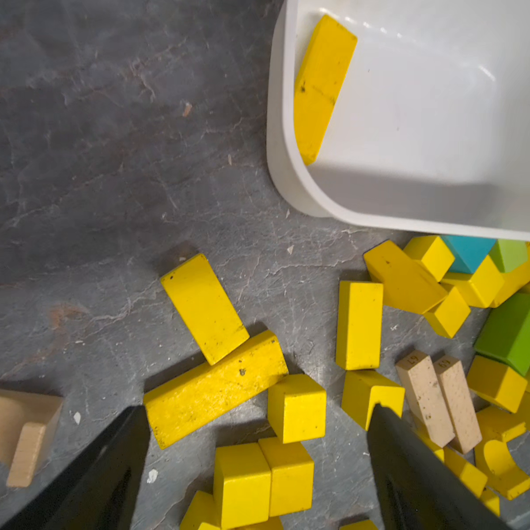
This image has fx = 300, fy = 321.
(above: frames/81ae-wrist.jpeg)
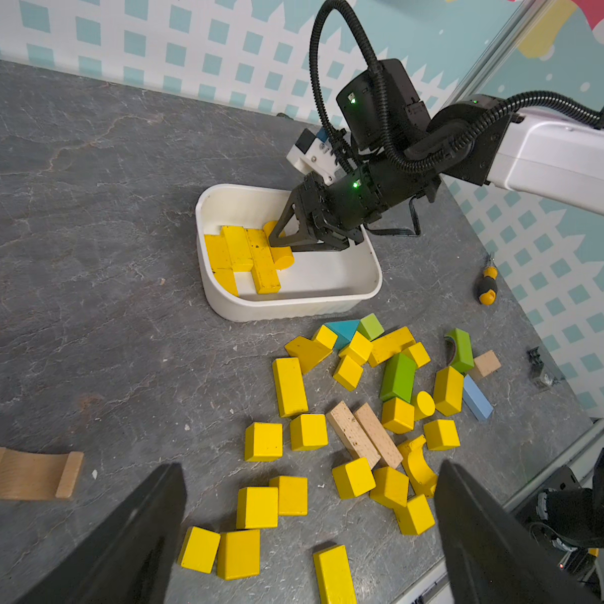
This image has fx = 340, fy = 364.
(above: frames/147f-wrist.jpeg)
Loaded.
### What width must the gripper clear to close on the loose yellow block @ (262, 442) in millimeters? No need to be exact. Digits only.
37

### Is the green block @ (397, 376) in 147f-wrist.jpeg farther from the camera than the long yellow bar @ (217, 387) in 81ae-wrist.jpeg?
yes

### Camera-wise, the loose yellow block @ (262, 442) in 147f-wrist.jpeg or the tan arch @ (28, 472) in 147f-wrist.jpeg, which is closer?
tan arch

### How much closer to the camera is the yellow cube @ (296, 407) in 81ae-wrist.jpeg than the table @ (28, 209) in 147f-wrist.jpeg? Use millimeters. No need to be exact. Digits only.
174

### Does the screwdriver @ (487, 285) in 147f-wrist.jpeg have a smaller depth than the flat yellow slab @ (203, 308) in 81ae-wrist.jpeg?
no

